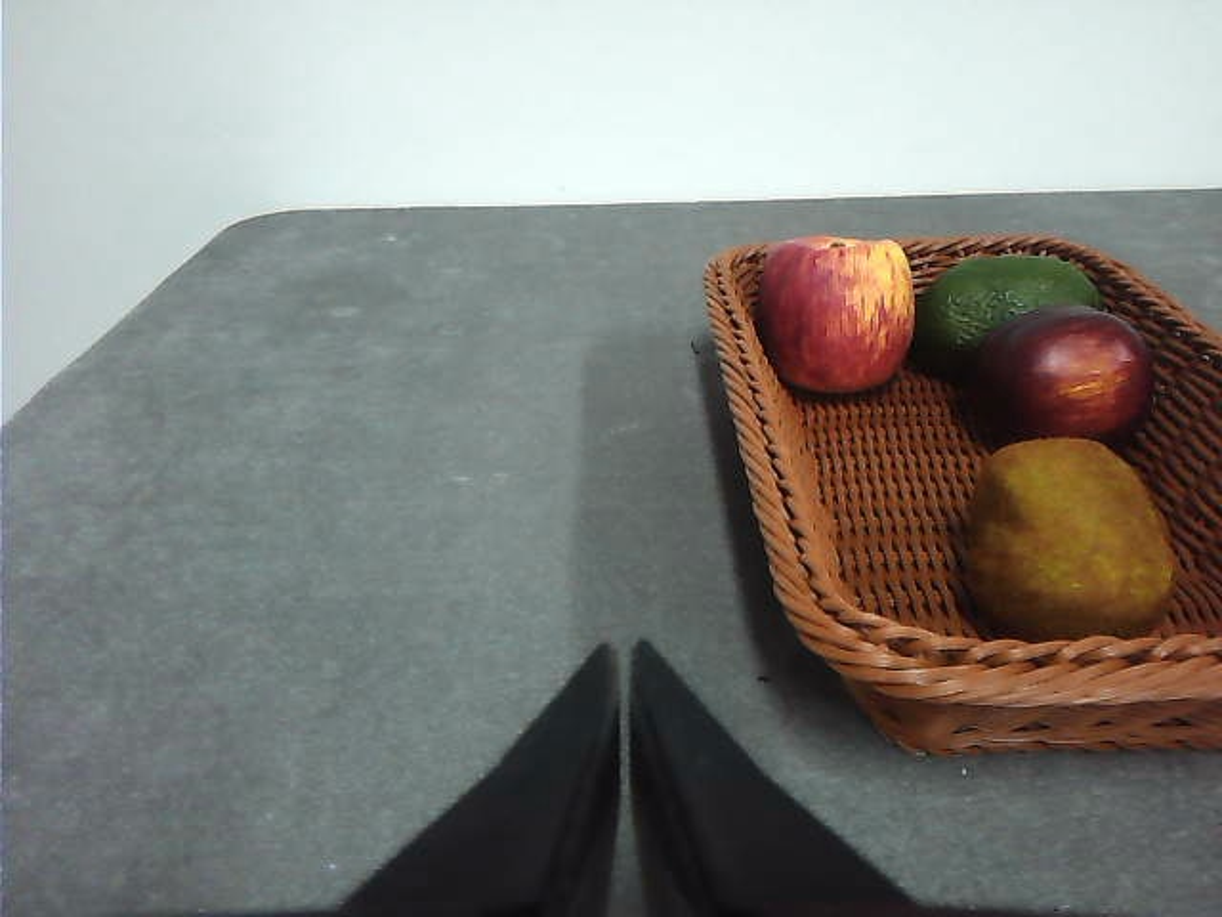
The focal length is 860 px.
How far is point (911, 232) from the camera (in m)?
0.642
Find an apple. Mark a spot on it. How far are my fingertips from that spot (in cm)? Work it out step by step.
Where the fingertips would meet: pixel (632, 668), depth ≈ 12.3 cm
Apple: pixel (835, 312), depth ≈ 37.0 cm
Forward = object depth - fingertip depth = 37.0 - 12.3 = 24.7 cm
Right of the fingertips ≈ 8.9 cm
Down from the fingertips ≈ -9.3 cm
Total distance = sqrt(forward^2 + right^2 + down^2) = sqrt(24.7^2 + 8.9^2 + (-9.3)^2) = 27.9 cm
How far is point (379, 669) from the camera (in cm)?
28.4
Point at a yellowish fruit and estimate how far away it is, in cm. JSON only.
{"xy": [1066, 535], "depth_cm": 25.0}
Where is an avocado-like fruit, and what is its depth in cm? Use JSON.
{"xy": [999, 300], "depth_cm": 38.4}
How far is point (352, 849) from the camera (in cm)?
23.0
